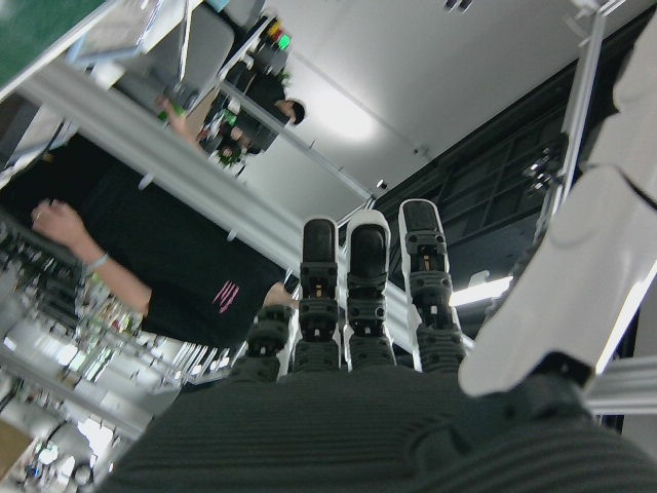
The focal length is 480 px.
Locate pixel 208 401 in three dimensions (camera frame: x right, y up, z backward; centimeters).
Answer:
(-2.4, -3.0, -9.3)

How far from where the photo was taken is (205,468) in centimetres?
7.8

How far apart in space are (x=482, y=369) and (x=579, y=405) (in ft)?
0.048

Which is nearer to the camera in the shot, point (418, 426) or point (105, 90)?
point (418, 426)

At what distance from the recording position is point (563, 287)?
0.236ft

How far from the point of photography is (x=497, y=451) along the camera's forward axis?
0.220 feet

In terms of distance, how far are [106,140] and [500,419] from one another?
1.800ft

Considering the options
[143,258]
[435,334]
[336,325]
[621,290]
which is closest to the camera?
[621,290]

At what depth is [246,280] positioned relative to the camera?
4.459ft

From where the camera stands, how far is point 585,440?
66mm

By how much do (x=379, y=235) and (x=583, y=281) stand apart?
0.145 metres

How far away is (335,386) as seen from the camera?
0.317ft

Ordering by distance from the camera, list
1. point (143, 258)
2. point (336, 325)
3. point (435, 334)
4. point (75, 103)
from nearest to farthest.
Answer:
point (435, 334) < point (336, 325) < point (75, 103) < point (143, 258)

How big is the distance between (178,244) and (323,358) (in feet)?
3.958

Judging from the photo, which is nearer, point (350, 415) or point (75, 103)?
point (350, 415)

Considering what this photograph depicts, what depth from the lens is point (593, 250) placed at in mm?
71

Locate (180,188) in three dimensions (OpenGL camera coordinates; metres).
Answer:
(-0.169, 0.070, -0.539)

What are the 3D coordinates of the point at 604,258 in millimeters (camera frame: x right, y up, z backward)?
(41, -1, -70)

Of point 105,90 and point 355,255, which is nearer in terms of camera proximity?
point 355,255

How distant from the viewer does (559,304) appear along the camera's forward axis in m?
0.071

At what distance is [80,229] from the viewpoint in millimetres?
1210

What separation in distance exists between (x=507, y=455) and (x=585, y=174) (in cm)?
4.5
